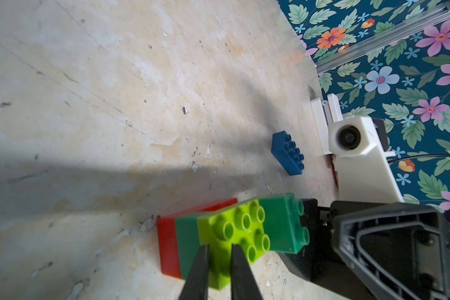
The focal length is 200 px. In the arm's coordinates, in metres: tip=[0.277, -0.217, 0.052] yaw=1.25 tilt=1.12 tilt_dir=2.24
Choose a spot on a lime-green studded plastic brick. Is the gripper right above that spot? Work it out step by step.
Lime-green studded plastic brick: pixel (234, 228)
Going straight down, the gripper lands at: (221, 254)
Gap right in the image ≈ -0.002 m
Gap up in the image ≈ 0.011 m
Image right, in the arm's axes = (cos(yaw), sin(yaw)) = (cos(1.25), sin(1.25)) = (0.315, 0.949)
Image up, in the arm's axes = (-sin(yaw), cos(yaw)) = (-0.949, 0.315)
Move = gap right × image right + gap up × image up = -0.002 × (0.315, 0.949) + 0.011 × (-0.949, 0.315) = (-0.011, 0.002) m
Target = tip + move = (0.277, -0.217) + (-0.011, 0.002) = (0.266, -0.215) m
Length of the move = √((-0.011)² + 0.002²) = 0.011 m
Lined up (within 0.02 m)? 0.011 < 0.02, so yes
